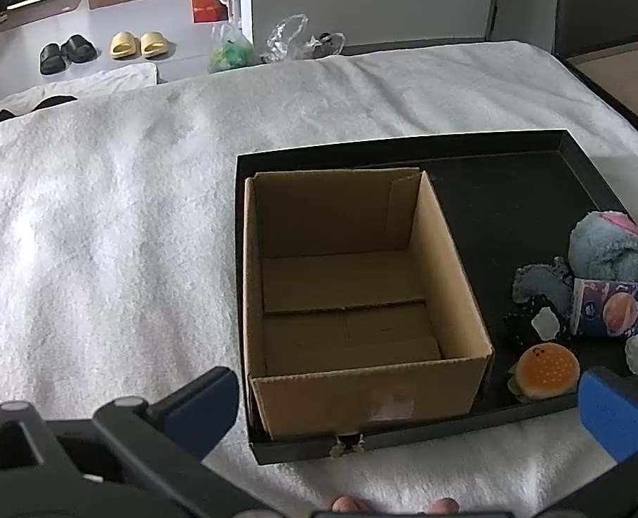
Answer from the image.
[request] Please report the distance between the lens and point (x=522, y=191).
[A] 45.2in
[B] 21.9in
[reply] B
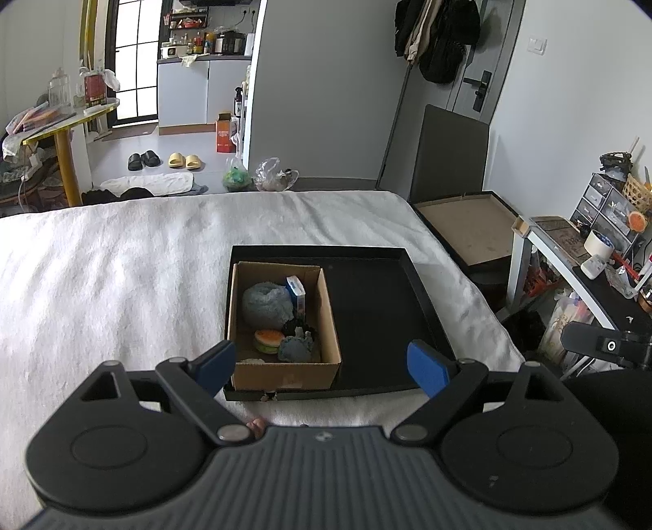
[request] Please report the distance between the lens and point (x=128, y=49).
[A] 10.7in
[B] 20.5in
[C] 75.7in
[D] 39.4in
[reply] C
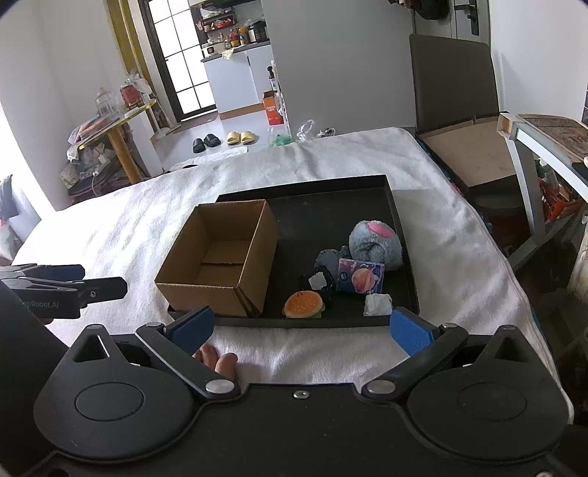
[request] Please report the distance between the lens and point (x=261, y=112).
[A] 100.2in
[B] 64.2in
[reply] A
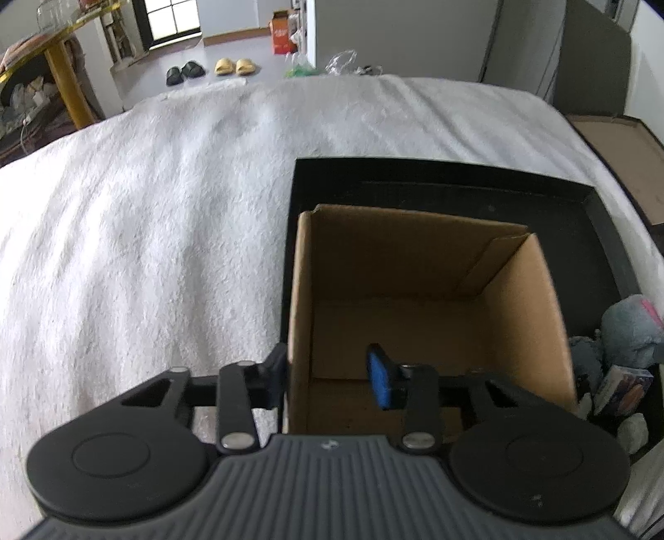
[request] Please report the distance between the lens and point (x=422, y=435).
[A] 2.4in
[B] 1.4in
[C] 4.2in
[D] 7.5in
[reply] A
